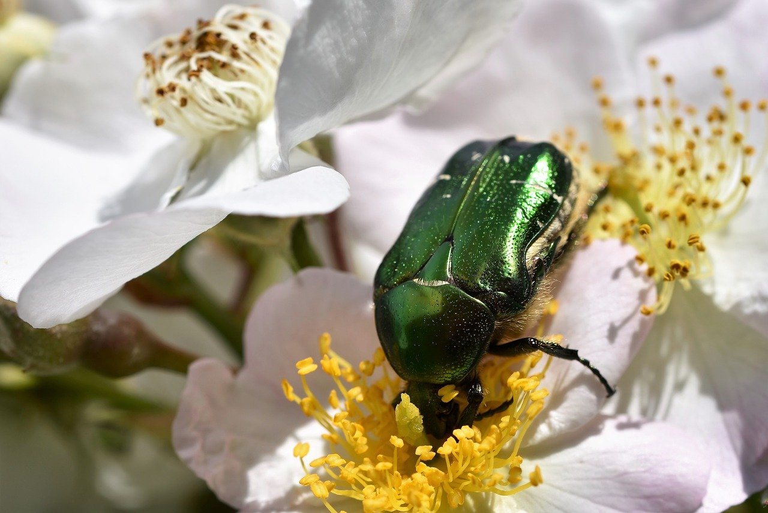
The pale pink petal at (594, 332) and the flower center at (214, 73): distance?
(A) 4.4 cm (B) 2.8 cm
B
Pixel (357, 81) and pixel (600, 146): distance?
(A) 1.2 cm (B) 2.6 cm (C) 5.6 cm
B
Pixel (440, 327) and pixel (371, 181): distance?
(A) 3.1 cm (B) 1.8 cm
B
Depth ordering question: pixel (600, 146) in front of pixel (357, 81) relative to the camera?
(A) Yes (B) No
B
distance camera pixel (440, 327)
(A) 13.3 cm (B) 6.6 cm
B
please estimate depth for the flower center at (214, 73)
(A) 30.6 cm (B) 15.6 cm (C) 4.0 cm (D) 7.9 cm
D
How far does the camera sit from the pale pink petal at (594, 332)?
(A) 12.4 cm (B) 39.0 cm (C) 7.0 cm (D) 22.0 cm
C
